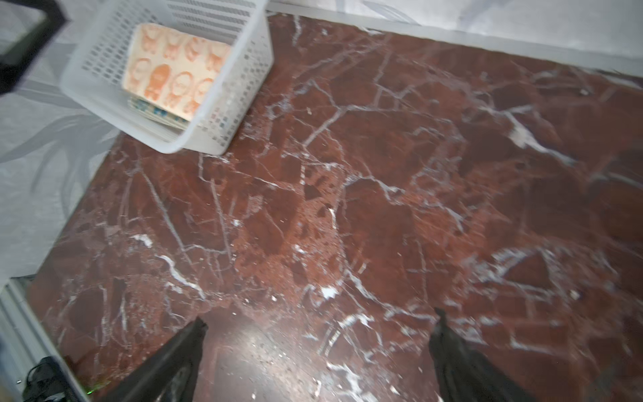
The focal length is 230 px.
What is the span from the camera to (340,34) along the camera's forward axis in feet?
1.252

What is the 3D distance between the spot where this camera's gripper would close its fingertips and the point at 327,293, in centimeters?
21.0

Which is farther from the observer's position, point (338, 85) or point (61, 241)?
point (61, 241)

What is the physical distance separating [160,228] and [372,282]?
36.7cm

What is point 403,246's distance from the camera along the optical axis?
0.923ft

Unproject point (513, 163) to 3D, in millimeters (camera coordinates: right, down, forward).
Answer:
(237, -42, 267)

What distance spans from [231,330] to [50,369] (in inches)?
13.96

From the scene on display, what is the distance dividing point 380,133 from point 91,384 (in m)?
0.590

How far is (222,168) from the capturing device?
0.390m

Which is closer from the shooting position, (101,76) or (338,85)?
(338,85)

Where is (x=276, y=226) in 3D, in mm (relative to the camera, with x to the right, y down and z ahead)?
(-55, 34, 337)

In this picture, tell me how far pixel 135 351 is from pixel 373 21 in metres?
0.633

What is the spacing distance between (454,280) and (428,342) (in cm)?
7.1

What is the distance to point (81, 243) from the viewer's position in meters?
0.450

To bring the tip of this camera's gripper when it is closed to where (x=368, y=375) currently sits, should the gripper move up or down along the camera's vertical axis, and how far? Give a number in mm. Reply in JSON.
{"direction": "down", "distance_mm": 137}

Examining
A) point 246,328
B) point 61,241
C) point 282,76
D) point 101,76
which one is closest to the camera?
point 246,328

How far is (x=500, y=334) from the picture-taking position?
23.7cm

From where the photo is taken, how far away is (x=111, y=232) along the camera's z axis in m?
0.432

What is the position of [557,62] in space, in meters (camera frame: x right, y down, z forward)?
(0.300, -0.161, 0.278)

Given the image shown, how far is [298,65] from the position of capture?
39.3 centimetres

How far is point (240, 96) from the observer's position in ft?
1.174

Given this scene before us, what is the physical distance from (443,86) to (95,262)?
2.150 ft

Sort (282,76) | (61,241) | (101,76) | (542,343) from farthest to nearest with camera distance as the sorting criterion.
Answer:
(61,241), (101,76), (282,76), (542,343)

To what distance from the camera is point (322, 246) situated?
310mm

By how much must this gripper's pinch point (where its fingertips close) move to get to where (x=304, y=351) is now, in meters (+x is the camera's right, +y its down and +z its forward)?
(-0.009, 0.127, 0.193)

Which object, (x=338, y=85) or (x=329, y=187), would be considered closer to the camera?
(x=329, y=187)

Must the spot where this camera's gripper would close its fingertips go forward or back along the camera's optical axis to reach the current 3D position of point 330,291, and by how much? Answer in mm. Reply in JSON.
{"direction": "forward", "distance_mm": 200}
